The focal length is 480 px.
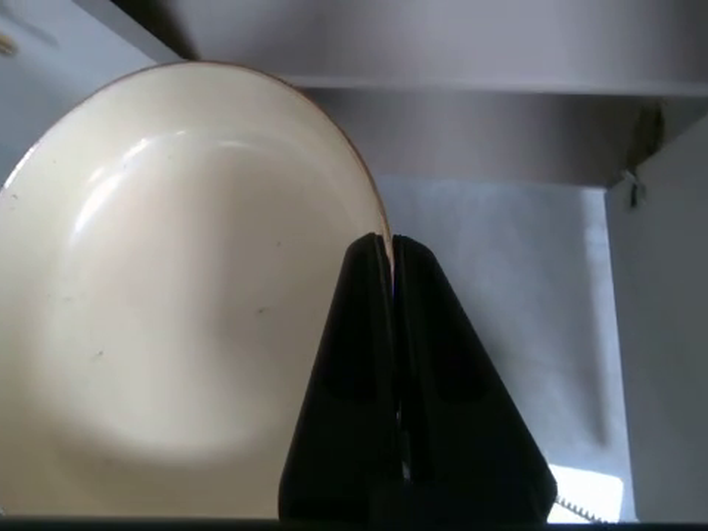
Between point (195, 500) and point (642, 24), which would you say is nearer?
point (195, 500)

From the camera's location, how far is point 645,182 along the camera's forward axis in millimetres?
478

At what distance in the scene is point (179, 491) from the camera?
0.166 meters

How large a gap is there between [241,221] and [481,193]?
23.44 inches

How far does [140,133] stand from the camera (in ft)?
0.595

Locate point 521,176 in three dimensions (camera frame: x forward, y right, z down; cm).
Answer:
(63.5, 22.0, -11.7)

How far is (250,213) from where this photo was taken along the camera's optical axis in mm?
176

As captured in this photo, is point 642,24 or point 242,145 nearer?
point 242,145

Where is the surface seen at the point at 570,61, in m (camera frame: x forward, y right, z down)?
(0.352, 0.158, -0.149)

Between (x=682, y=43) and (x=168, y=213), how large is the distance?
0.359m

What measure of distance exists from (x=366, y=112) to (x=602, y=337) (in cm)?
46.2

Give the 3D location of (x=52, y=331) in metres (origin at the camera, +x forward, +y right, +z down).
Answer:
(0.178, -0.111, 0.024)

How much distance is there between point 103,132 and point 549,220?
637 mm

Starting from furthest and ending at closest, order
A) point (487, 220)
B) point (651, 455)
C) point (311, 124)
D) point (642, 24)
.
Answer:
point (487, 220), point (651, 455), point (642, 24), point (311, 124)

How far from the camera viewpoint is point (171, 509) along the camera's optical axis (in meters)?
0.162

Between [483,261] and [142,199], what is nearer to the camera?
[142,199]

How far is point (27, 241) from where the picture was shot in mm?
177

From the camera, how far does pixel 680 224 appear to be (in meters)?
0.401

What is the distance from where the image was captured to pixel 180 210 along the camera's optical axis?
0.599 ft

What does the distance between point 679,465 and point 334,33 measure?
1.546 feet

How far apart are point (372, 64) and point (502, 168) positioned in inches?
12.24

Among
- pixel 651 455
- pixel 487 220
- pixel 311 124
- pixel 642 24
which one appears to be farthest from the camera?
pixel 487 220

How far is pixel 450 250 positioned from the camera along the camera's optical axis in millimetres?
736
